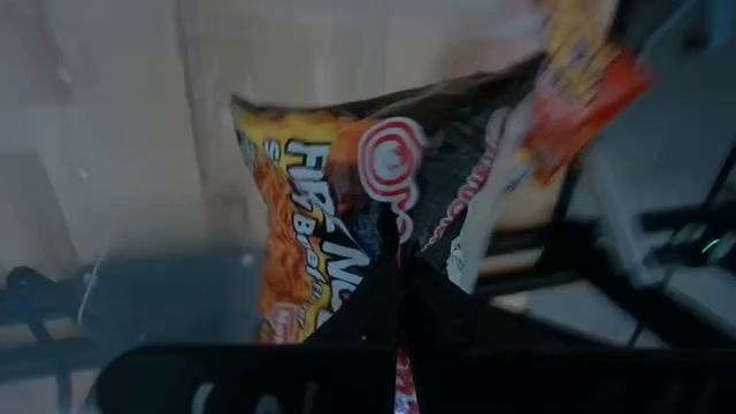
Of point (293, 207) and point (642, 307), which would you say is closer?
point (293, 207)

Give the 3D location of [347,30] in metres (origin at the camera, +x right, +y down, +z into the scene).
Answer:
(-0.016, -0.124, 0.256)

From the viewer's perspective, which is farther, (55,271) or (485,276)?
(485,276)

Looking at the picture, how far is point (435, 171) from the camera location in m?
0.105

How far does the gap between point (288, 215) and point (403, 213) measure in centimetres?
3.8

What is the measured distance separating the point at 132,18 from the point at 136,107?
0.052 metres

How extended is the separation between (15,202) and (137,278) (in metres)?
0.090

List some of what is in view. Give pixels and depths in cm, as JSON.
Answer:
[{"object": "noodle packet", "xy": [346, 196], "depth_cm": 10.7}]

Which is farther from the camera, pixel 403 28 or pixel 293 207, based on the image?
pixel 403 28

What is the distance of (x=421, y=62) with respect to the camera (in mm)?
282

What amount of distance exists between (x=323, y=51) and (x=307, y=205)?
0.180 metres

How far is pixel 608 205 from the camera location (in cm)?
33.8

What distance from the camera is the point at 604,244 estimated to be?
1.123 ft

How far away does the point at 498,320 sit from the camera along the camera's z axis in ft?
0.222

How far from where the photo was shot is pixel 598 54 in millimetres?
268

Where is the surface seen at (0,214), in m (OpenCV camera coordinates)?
(-0.241, 0.003, 0.240)

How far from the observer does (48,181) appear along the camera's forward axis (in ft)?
0.787

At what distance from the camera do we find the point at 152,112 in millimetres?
241
